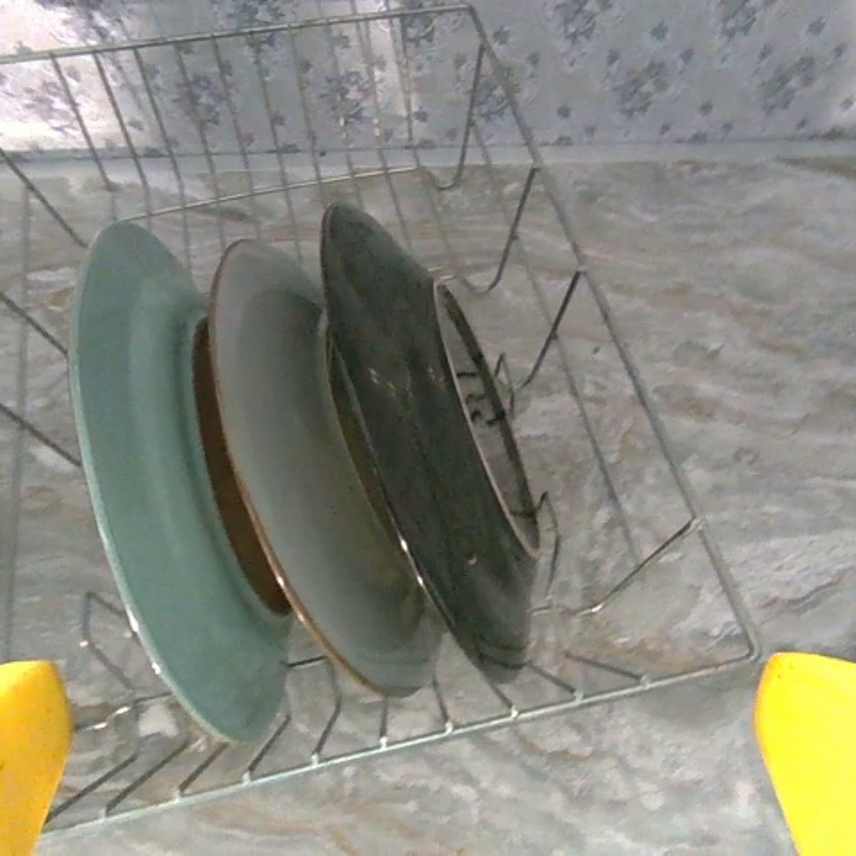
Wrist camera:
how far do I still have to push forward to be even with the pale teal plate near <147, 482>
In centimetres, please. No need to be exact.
12 cm.
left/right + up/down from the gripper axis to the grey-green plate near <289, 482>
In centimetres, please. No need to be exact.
Left: 4 cm, then down: 4 cm.
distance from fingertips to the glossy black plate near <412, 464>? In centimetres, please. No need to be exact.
14 cm.
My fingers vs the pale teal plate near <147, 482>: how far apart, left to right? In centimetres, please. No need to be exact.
Left: 8 cm.
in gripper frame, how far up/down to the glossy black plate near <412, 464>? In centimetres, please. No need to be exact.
Down: 4 cm.
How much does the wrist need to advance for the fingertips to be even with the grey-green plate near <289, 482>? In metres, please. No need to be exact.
0.13 m.
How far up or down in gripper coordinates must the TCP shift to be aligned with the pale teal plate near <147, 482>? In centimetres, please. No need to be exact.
Down: 4 cm.
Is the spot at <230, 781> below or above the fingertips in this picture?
Below.
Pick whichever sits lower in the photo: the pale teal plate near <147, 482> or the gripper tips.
The gripper tips.
